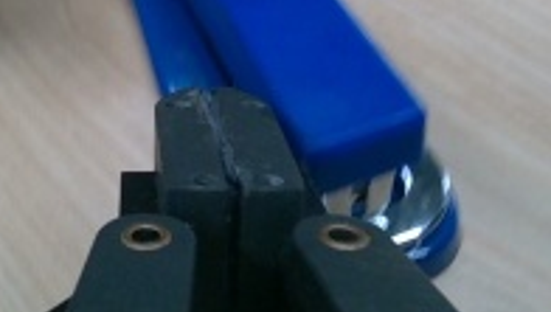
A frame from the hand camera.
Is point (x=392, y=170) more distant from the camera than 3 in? yes
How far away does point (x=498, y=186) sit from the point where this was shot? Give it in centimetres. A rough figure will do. 16 cm
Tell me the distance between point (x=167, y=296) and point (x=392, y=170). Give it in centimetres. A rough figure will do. 5 cm
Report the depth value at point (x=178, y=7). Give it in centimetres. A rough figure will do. 19 cm
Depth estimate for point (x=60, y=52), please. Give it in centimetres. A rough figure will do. 20 cm
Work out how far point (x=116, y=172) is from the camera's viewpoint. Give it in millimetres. 170 mm
